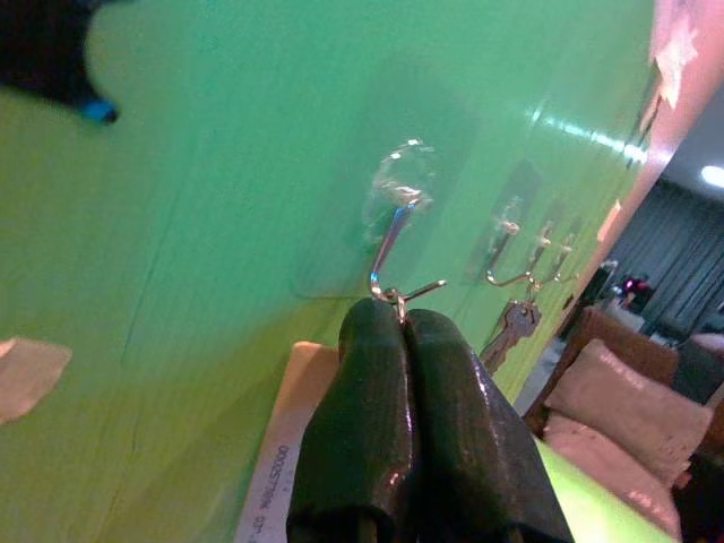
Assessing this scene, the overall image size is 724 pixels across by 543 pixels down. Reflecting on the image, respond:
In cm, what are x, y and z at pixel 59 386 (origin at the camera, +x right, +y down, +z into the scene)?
(-4.4, 1.6, 6.6)

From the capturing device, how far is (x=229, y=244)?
7.6cm

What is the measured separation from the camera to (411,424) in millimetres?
64

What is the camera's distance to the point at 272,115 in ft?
0.23

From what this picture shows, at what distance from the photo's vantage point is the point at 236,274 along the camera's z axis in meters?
0.08

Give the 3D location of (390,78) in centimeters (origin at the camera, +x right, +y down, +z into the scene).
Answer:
(0.5, -3.8, 8.9)

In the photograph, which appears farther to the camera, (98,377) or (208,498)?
(208,498)

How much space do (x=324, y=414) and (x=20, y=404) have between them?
42 millimetres

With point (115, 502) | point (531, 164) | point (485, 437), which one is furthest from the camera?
point (531, 164)

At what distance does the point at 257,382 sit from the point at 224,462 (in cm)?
2.0

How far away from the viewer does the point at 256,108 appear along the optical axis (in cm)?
6.9

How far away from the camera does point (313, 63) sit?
73mm

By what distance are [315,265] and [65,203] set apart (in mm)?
49

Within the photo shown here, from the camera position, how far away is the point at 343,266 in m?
0.10

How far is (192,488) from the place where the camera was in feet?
0.32

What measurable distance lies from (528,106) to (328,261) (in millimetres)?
88

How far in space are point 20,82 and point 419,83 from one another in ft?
0.23

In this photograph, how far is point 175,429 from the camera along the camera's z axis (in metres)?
0.09

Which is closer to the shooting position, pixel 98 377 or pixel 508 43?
pixel 98 377

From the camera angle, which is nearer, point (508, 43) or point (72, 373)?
point (72, 373)

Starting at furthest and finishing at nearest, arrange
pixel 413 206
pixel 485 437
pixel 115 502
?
1. pixel 413 206
2. pixel 115 502
3. pixel 485 437

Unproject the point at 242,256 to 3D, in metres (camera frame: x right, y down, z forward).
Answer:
(-0.022, -0.003, 0.080)
